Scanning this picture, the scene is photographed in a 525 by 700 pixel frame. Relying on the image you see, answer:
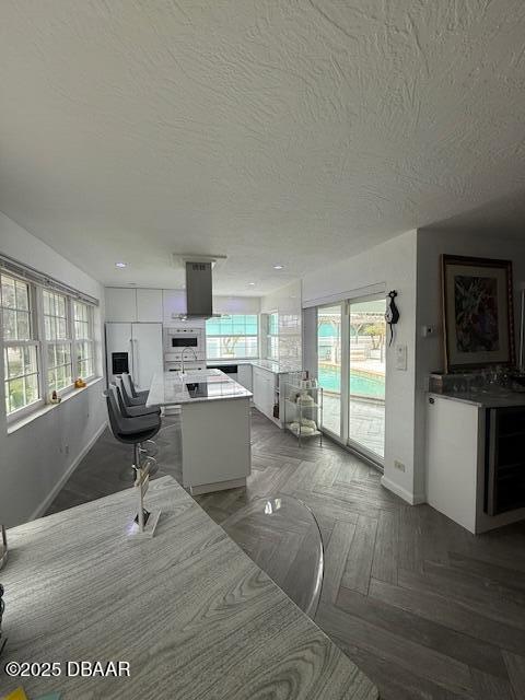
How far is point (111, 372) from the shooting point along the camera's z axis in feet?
18.0

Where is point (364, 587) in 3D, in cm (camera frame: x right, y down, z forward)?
(63, 146, 182)

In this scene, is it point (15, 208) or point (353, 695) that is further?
point (15, 208)

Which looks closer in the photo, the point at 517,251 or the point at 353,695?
the point at 353,695

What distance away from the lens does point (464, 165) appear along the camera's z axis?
5.23ft

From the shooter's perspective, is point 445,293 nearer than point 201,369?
Yes

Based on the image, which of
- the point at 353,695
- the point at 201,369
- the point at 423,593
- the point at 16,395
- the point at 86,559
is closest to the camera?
the point at 353,695

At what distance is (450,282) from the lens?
2.69 metres

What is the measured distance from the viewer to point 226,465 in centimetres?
300

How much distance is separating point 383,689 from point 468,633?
2.00 feet

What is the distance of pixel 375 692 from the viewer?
2.02 ft

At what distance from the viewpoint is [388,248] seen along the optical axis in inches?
114

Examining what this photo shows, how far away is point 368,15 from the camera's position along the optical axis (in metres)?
0.85

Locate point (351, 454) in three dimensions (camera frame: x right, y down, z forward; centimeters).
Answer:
(116, 136, 385)

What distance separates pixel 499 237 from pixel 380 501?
276 cm

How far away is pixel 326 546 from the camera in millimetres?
2176

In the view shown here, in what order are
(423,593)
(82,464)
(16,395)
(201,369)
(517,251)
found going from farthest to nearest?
(201,369)
(82,464)
(517,251)
(16,395)
(423,593)

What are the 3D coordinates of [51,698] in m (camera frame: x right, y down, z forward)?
(-0.43, 0.71, 0.60)

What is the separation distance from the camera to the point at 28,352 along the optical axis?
9.20ft

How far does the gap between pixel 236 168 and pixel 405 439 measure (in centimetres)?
262

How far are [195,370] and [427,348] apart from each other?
4.21 metres

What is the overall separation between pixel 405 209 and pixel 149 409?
362cm

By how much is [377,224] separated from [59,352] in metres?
3.80
